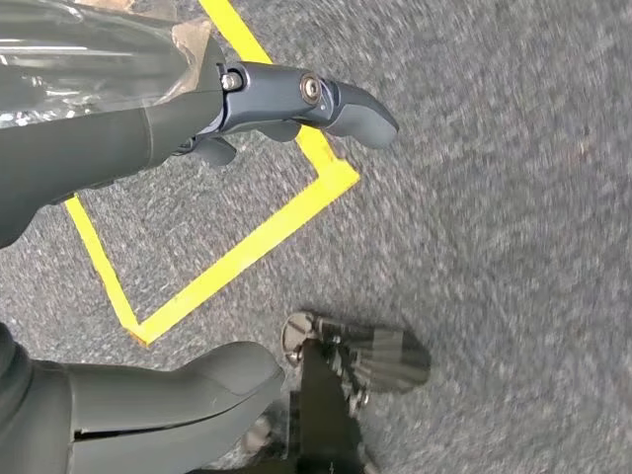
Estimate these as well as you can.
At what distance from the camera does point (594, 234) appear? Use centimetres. I'd say 59.4 centimetres.
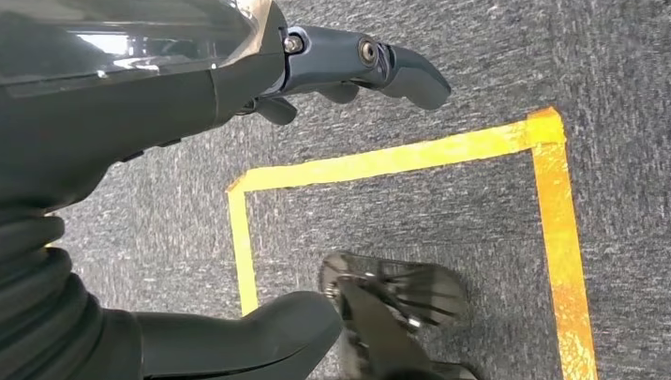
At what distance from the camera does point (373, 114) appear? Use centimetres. I'd say 67.5 centimetres.
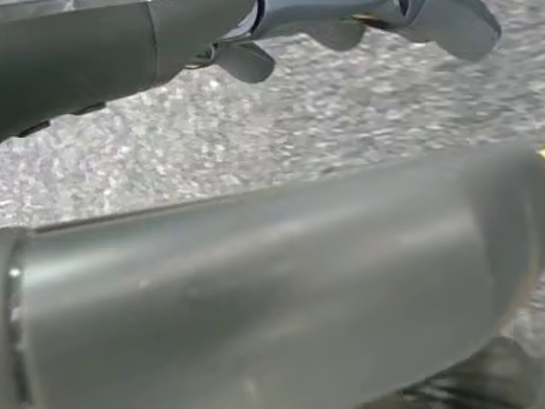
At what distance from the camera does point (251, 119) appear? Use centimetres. I'd say 72.2 centimetres.
